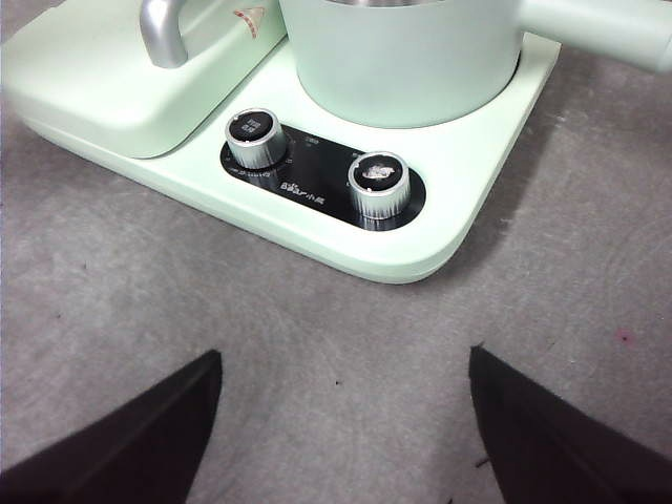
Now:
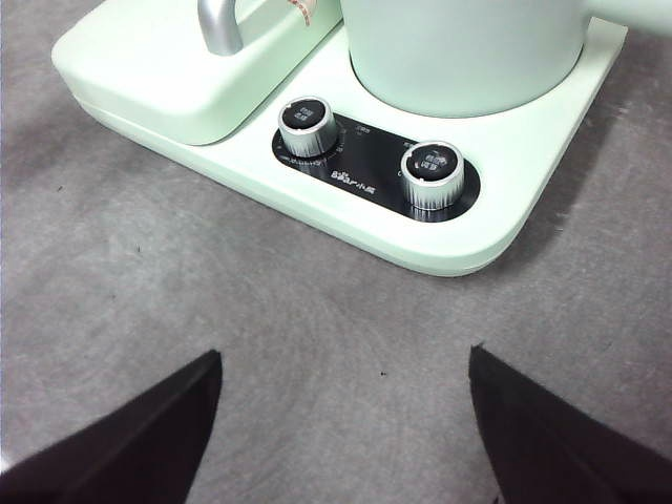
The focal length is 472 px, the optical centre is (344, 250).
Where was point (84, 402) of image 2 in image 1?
[29, 428]
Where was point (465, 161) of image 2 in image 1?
[410, 170]
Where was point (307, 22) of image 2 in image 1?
[253, 34]
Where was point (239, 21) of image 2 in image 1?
[184, 33]
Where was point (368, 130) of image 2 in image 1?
[316, 141]
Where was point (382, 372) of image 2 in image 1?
[337, 381]
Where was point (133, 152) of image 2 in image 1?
[78, 167]
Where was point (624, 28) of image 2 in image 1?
[557, 44]
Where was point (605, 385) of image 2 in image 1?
[550, 383]
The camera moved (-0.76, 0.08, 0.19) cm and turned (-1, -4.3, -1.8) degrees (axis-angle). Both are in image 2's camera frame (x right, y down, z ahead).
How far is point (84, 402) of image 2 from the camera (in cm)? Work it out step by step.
Same point in image 1: (29, 428)
Lens distortion: small
Corrected for the turn = (29, 428) rotated by (1, 4.3, 1.8) degrees = (75, 402)
Shift in x = 75 - 84 = -9 px, too small to triangulate
Depth by eye ~ 29.0 cm
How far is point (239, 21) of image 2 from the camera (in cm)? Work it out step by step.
Same point in image 1: (184, 33)
Lens distortion: small
Corrected for the turn = (184, 33) rotated by (1, 4.3, 1.8) degrees = (228, 23)
Shift in x = 228 - 239 = -11 px
Pixels from centre = 228 - 344 = -116 px
Depth = (focal length * move right - pixels from centre * move ahead) / shift = (472 * (-0.76) - (-116) * 0.19) / (-11) = (-358.72 - (-22.04)) / (-11) = -336.68 / (-11) = 30.6 cm
